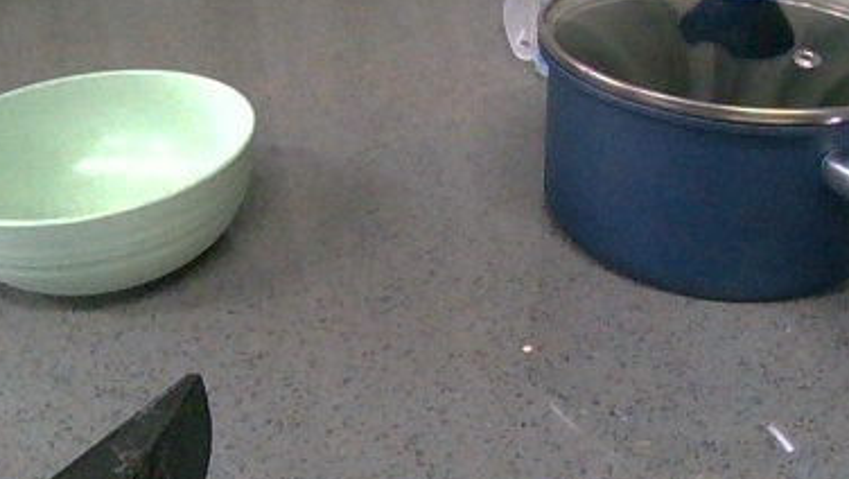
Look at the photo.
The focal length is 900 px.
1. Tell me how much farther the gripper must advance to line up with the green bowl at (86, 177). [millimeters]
296
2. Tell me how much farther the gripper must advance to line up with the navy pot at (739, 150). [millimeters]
216
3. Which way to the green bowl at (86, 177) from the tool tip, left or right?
left
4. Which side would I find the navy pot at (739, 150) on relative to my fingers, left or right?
right
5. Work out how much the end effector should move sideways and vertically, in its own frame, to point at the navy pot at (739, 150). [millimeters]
82 right / 78 down
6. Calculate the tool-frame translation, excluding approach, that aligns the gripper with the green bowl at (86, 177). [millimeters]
200 left / 134 down
